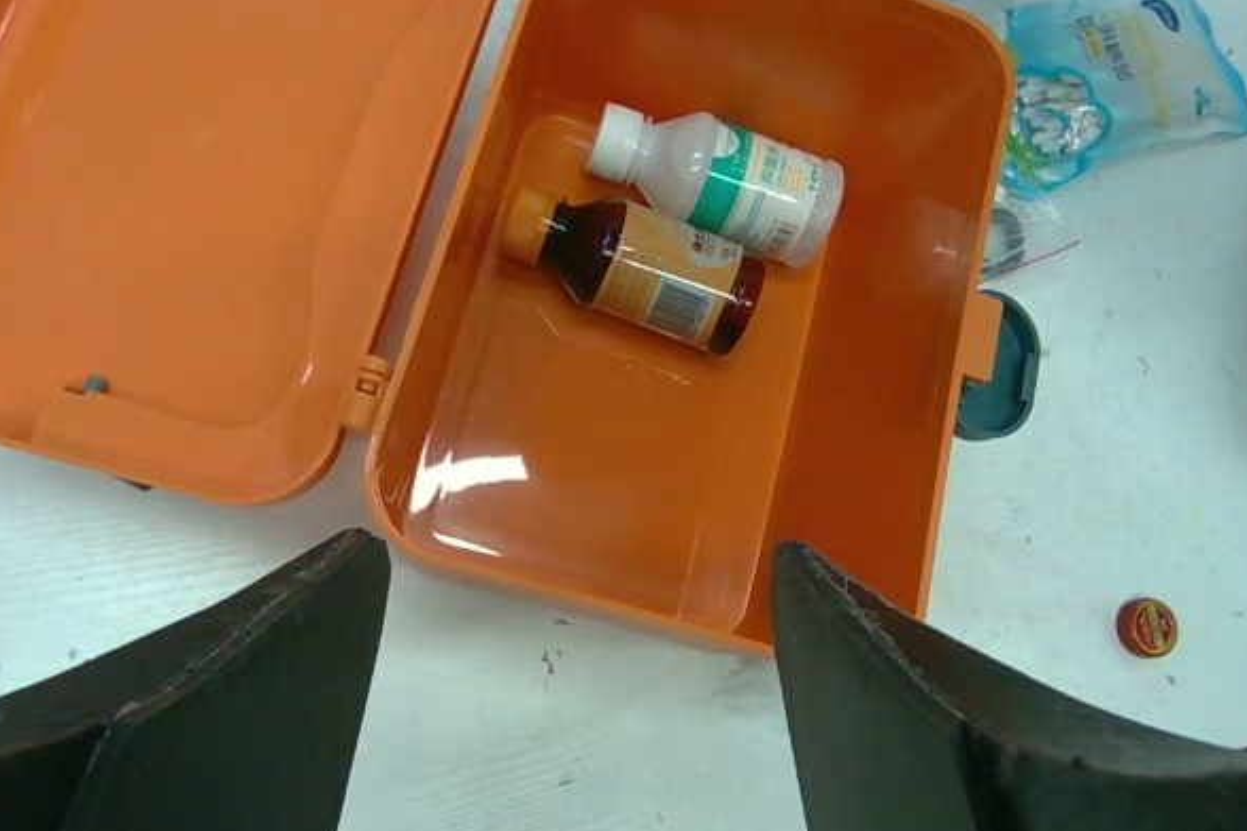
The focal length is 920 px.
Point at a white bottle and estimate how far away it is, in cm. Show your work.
Position in the image: (719, 177)
Opposite edges: (598, 132), (832, 221)
Apparent size = √((832 - 598)² + (221 - 132)²) = 250 px
True size ≈ 9.9 cm
Depth = focal length · true size / apparent size = 920 · 9.9 / 250 = 36.4 cm
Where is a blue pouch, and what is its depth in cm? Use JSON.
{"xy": [1131, 86], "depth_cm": 44.0}
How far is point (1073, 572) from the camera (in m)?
0.407
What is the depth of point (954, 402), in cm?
27.1
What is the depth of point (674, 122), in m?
0.366
